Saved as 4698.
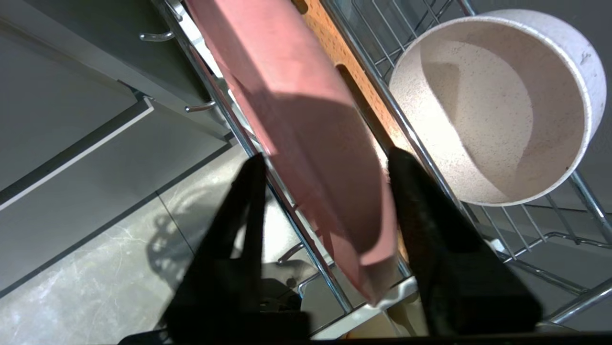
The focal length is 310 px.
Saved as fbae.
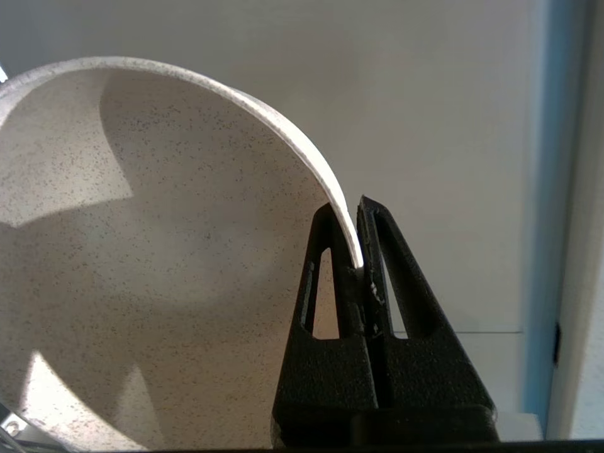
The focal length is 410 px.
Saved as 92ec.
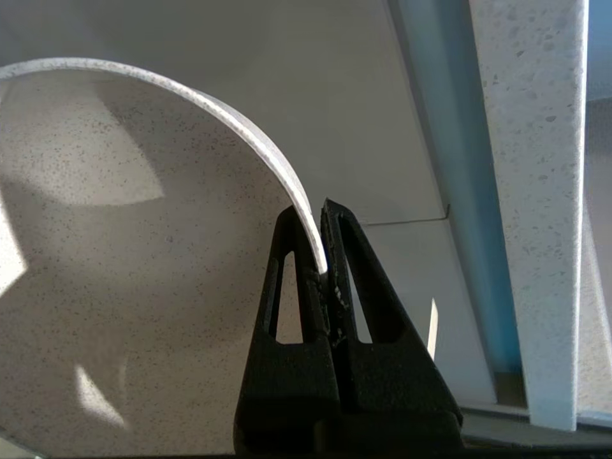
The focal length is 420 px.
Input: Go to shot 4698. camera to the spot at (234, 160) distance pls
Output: roughly 93.6 cm
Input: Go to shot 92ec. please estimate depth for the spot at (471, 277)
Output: roughly 31.3 cm
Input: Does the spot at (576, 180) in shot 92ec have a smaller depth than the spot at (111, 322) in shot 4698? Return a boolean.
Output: true
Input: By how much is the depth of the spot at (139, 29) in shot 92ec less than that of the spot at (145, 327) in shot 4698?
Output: 72.4 cm
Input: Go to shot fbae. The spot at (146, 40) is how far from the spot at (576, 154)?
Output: roughly 24.1 cm
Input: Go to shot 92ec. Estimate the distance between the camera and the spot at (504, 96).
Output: roughly 20.3 cm
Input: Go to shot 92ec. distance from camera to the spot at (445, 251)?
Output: roughly 30.0 cm
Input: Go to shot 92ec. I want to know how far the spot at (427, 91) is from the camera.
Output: roughly 22.1 cm
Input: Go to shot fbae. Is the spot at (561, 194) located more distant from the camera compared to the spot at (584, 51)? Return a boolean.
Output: true
